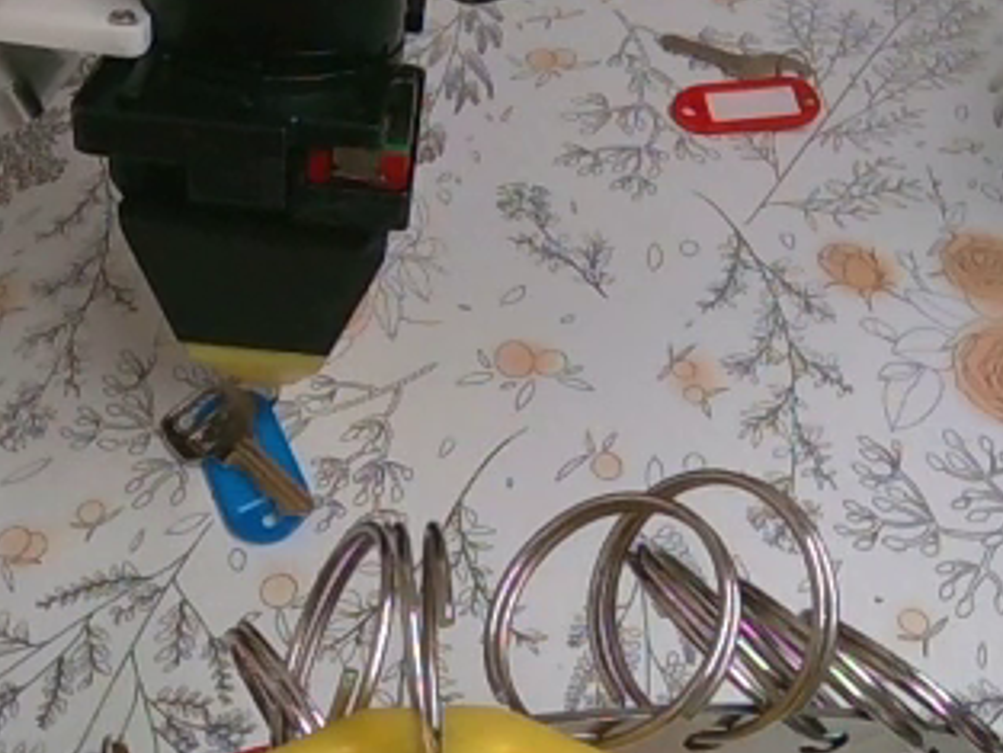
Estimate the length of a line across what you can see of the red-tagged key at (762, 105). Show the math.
Physical span ≈ 4.9 cm
Endpoints: (671, 105), (818, 105)
Span in pixels = 818 - 671 = 147 px
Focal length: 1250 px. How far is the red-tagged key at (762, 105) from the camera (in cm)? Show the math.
Depth = focal length × physical span / span in pixels = 1250 × 4.9 / 147 = 41.7 cm
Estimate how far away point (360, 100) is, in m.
0.242
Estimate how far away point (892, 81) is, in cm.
42.9
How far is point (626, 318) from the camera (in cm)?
35.9
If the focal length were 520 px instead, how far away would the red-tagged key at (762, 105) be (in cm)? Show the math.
Depth = focal length × physical span / span in pixels = 520 × 4.9 / 147 = 17.3 cm
